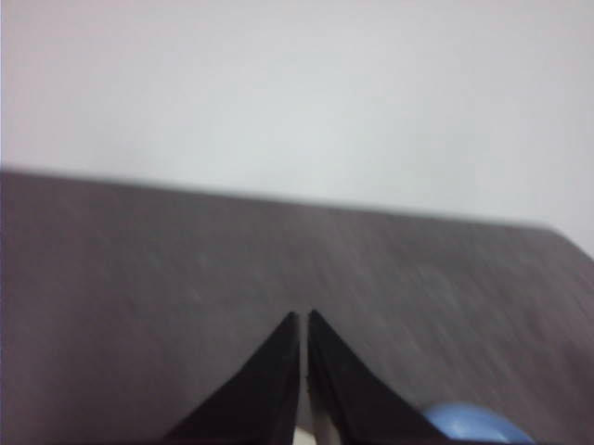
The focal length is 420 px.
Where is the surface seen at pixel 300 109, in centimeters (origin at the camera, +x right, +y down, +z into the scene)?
(-0.7, -19.7, 73.1)

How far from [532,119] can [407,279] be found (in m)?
0.486

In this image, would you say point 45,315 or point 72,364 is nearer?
point 72,364

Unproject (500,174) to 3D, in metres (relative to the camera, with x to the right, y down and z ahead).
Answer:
(0.453, -0.111, 0.975)

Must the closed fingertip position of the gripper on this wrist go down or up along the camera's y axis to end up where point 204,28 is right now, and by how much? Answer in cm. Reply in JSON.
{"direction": "up", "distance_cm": 31.2}

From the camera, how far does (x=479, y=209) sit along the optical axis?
1.015 meters

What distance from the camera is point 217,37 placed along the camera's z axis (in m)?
0.625

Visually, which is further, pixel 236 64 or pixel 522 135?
pixel 522 135

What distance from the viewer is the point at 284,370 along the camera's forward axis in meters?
0.090

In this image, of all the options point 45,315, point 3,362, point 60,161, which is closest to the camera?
point 3,362

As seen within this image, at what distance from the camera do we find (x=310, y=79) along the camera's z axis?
71.0cm

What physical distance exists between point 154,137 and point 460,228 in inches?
26.65

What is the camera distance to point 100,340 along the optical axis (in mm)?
453

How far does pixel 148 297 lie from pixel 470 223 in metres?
0.763

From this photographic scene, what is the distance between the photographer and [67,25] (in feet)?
1.837

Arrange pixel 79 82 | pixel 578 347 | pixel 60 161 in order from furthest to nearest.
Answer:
pixel 578 347 > pixel 60 161 > pixel 79 82

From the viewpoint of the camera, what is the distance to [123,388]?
0.417 metres

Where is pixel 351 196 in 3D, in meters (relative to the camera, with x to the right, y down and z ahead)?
(0.098, -0.056, 0.872)

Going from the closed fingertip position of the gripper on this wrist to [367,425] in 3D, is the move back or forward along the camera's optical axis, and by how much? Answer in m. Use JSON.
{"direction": "back", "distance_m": 0.053}

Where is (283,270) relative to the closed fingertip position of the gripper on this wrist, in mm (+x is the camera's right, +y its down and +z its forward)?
(-32, 43, 522)

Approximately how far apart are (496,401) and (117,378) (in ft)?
1.522

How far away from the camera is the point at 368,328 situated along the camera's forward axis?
0.595 meters

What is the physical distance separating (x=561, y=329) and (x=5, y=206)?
0.903m

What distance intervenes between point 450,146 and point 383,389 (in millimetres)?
880

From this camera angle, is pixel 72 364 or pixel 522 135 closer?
pixel 72 364

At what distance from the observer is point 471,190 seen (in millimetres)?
973

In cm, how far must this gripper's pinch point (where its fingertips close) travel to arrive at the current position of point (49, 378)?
39.0
